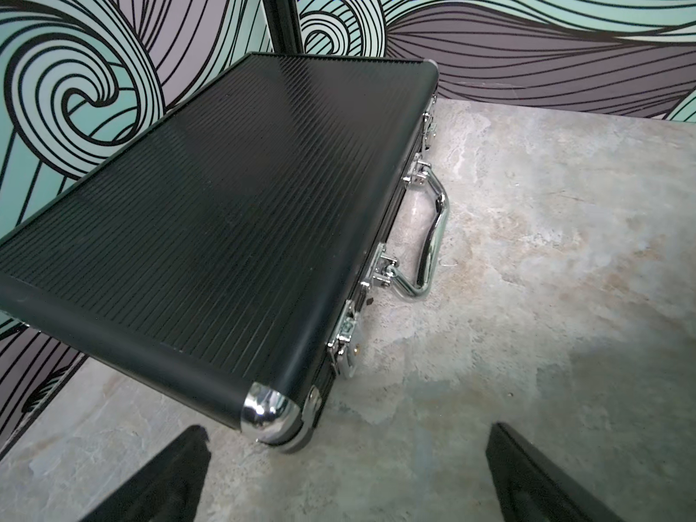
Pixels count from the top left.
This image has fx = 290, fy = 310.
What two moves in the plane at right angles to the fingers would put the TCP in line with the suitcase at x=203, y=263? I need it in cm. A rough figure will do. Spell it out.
seven centimetres to the left, two centimetres up

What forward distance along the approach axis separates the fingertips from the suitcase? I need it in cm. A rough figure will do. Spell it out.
seven centimetres

